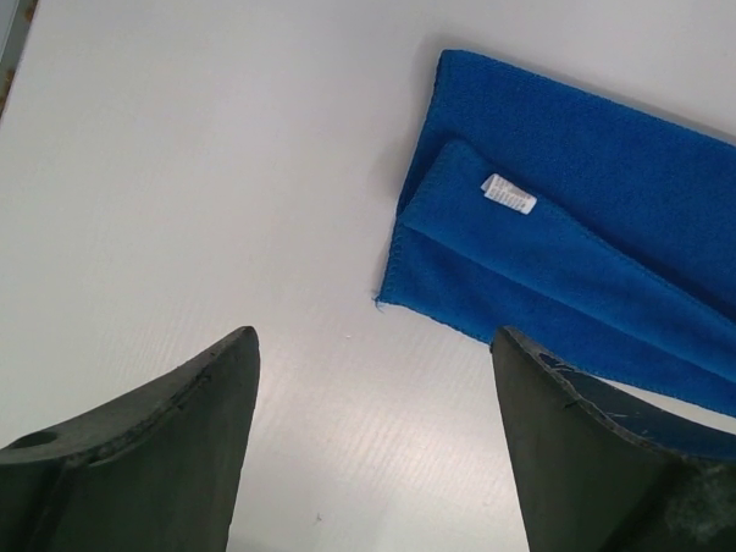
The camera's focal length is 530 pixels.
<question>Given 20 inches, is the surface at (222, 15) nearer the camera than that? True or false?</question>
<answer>True</answer>
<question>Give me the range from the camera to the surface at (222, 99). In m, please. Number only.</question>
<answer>0.262</answer>
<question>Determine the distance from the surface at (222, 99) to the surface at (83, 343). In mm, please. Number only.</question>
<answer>149</answer>
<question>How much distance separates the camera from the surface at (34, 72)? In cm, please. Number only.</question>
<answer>25.8</answer>
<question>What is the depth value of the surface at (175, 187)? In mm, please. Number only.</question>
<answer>269</answer>
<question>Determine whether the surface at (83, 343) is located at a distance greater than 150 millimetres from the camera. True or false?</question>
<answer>True</answer>
